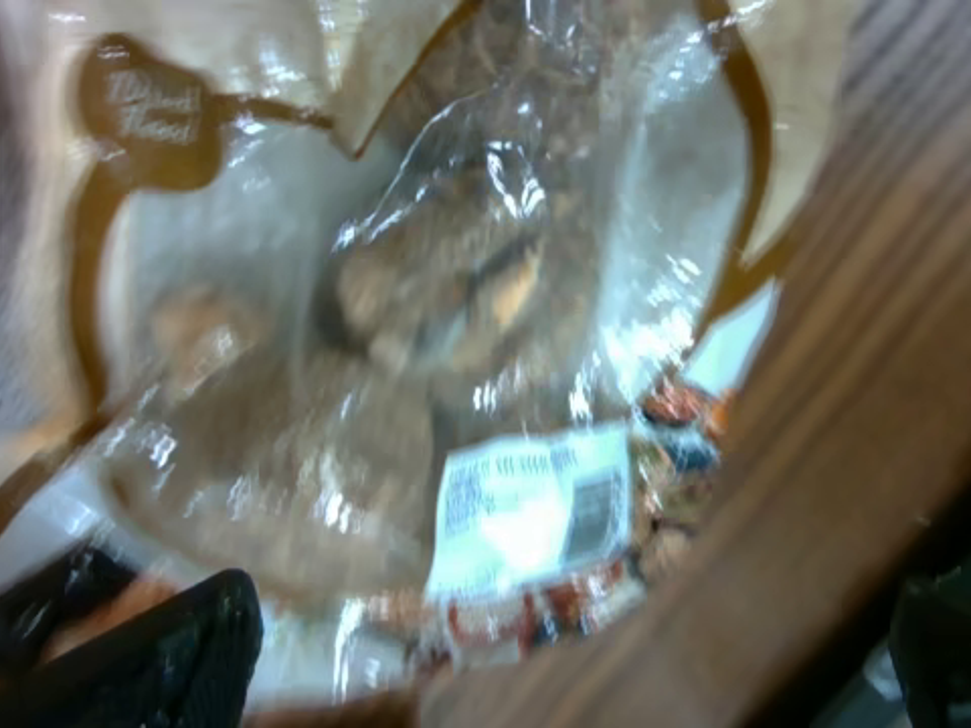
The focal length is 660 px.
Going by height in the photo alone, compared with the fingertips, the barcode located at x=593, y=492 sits higher.
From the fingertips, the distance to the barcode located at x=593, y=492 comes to 2.2 inches.
